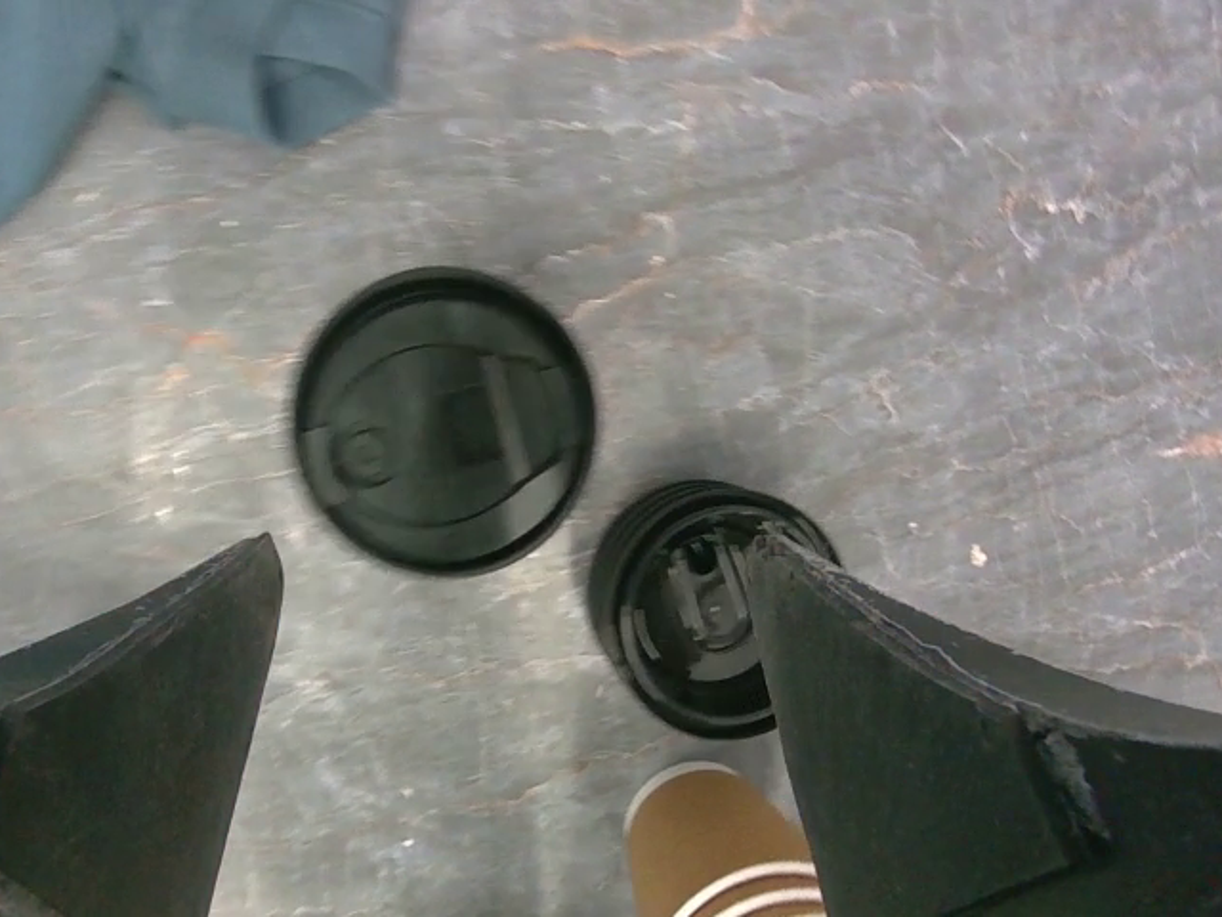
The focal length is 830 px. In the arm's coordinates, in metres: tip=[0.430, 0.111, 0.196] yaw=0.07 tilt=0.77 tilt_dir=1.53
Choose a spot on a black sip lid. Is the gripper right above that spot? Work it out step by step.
Black sip lid: pixel (443, 396)
Going straight down, the gripper lands at: (485, 488)
Gap right in the image ≈ -0.010 m
Gap up in the image ≈ 0.025 m
Image right, in the arm's axes = (cos(yaw), sin(yaw)) = (cos(0.07), sin(0.07)) = (0.998, 0.070)
Image up, in the arm's axes = (-sin(yaw), cos(yaw)) = (-0.070, 0.998)
Move = gap right · image right + gap up · image up = -0.010 · (0.998, 0.070) + 0.025 · (-0.070, 0.998) = (-0.012, 0.024) m
New position = tip + move = (0.430, 0.111) + (-0.012, 0.024) = (0.418, 0.135) m
Distance to move = √((-0.012)² + 0.024²) = 0.027 m
Lined up (within 0.02 m)? 0.027 ≥ 0.02, so no
